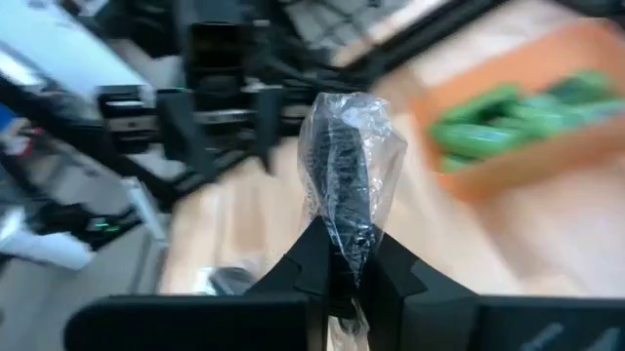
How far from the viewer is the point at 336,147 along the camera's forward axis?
88 mm

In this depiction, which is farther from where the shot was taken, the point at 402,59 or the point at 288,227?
the point at 402,59

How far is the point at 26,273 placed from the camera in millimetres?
2745

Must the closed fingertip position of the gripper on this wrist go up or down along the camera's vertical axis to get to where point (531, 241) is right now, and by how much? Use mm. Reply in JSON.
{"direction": "down", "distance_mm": 39}

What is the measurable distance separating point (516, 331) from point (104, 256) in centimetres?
279.1

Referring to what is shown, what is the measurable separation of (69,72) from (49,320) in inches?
99.99

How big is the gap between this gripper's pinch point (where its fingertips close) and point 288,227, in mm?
361

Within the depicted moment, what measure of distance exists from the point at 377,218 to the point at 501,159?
0.245 metres

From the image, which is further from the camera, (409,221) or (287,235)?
(287,235)

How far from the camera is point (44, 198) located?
2.217 feet

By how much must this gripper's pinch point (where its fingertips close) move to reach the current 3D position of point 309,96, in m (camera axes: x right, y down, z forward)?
(-0.014, -0.097, 0.199)

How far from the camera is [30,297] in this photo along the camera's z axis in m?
2.624

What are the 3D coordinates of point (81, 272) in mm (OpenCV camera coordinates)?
(-1743, 719, 2370)

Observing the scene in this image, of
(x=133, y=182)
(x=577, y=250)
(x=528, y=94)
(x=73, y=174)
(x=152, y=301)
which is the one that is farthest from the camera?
(x=73, y=174)

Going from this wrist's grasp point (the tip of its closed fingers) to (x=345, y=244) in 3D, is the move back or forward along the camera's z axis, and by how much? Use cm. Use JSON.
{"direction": "back", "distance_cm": 2.9}

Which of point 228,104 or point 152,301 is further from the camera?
point 228,104

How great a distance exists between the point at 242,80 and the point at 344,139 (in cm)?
21.5

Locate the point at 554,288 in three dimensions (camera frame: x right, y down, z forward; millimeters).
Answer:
(196, 90, 256)

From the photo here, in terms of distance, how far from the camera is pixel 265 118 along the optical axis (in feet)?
0.840

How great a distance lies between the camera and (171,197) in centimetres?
67.3

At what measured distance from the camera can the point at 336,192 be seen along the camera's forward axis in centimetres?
8.4

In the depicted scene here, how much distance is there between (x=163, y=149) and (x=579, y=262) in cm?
35.2

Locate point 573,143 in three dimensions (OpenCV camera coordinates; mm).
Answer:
(223, -29, 268)

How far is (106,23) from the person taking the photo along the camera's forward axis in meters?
0.265

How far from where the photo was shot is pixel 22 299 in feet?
8.646

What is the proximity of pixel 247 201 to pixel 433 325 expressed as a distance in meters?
0.523

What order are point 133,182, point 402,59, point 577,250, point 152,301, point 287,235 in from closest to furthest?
point 152,301 < point 577,250 < point 287,235 < point 402,59 < point 133,182
